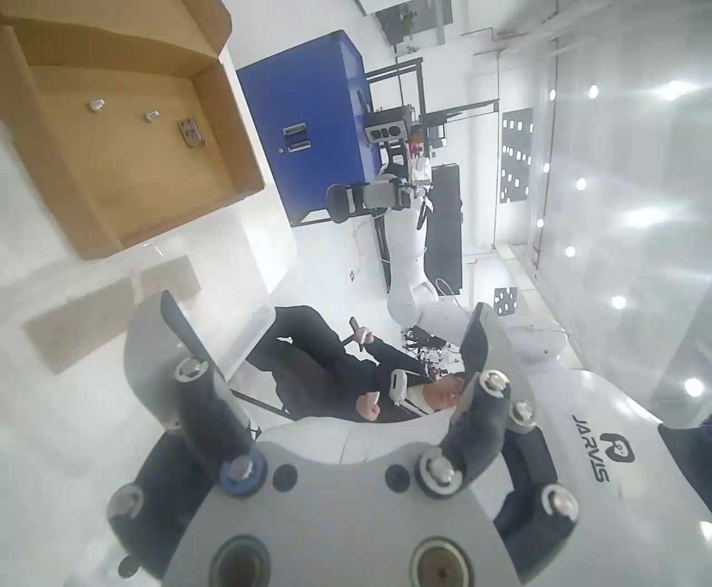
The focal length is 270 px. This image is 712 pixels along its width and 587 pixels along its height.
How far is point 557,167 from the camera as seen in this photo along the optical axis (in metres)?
5.847

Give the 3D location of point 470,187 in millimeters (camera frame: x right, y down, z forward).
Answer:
(3204, -2684, 6691)

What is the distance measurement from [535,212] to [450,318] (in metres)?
8.017

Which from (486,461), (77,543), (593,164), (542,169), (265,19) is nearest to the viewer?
(486,461)

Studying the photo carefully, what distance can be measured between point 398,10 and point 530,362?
728.0 centimetres

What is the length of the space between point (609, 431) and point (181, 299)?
1.871 ft

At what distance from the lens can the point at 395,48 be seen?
18.013 feet

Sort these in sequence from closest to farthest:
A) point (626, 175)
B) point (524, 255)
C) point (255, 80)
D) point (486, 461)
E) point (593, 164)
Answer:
point (486, 461) → point (255, 80) → point (626, 175) → point (593, 164) → point (524, 255)

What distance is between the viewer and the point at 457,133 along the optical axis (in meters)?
6.061

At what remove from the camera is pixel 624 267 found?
14.763 feet

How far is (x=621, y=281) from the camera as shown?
4588mm

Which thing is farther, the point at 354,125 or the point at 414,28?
the point at 414,28

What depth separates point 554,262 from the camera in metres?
6.264

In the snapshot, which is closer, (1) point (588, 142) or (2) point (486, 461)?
(2) point (486, 461)

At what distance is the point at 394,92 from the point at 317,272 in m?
3.903

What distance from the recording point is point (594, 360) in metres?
5.256

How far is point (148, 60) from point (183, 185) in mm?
168

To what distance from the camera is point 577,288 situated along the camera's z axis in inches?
222.12

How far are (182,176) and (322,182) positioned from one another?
37.33 inches

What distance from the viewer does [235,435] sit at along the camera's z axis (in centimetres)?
6.9

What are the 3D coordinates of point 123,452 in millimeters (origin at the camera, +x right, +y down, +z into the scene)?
(-261, 188, 293)

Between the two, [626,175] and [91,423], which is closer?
[91,423]

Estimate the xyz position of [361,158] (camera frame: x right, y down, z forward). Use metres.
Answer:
(0.073, -0.593, 1.162)
